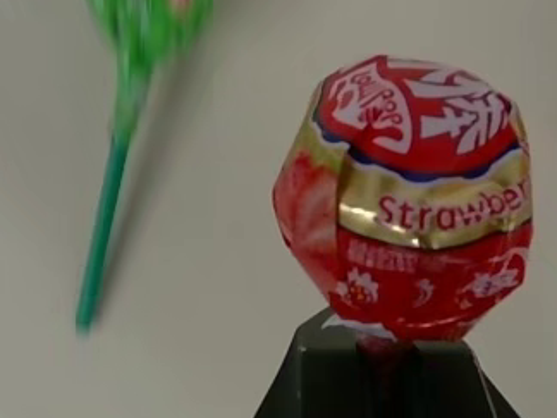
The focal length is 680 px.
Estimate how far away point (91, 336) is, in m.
0.205
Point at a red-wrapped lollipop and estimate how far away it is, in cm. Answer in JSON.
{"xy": [404, 196], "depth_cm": 7.0}
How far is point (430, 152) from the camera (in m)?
0.070
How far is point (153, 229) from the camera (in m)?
0.193
